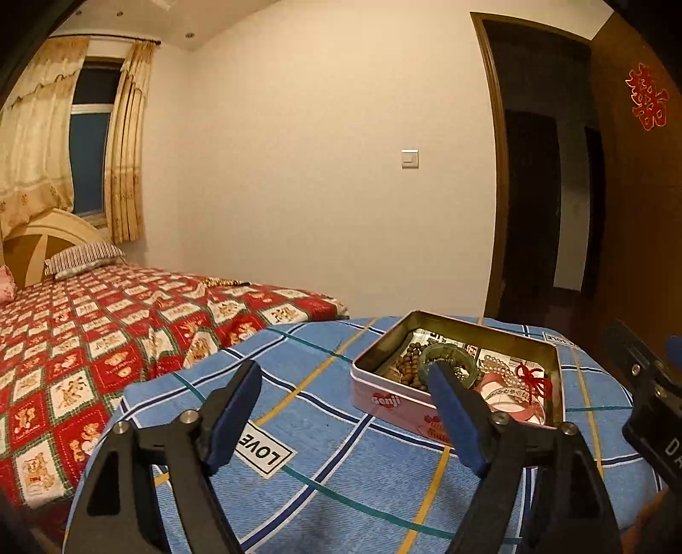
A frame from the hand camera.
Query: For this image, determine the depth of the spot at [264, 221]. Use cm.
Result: 157.2
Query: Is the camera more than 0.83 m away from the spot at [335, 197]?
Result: Yes
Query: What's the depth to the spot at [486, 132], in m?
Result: 0.934
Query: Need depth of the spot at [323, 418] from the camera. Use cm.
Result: 21.7
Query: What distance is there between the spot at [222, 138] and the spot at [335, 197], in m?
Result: 1.045
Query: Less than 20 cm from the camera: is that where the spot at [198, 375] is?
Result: No
